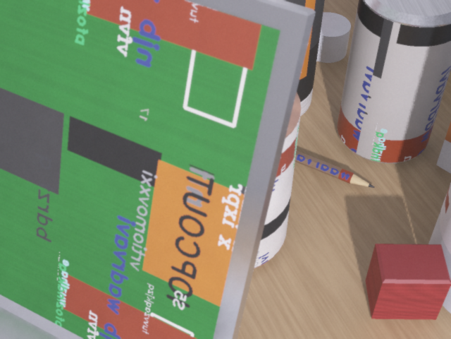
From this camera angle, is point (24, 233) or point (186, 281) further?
point (24, 233)

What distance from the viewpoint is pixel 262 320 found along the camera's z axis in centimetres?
39.9

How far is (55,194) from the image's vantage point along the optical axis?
0.34 metres

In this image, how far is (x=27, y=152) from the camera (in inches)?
13.16

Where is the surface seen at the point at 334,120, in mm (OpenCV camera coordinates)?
(82, -37, 518)

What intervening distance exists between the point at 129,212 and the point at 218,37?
0.10 meters

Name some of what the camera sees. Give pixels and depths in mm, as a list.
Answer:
- block [407, 281]: 373 mm

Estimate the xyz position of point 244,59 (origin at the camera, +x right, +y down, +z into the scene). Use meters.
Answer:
(0.007, -0.042, 0.264)

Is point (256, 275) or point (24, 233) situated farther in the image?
point (256, 275)

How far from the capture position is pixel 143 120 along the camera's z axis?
296mm

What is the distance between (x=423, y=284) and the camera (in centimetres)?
37.3

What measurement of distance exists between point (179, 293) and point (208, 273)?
22 millimetres

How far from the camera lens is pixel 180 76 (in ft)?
0.92

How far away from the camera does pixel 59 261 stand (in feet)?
1.16

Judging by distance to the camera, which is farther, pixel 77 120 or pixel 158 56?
pixel 77 120

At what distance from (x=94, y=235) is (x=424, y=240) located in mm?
218

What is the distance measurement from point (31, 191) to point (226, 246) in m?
0.11

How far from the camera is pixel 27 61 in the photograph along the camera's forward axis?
1.028 ft
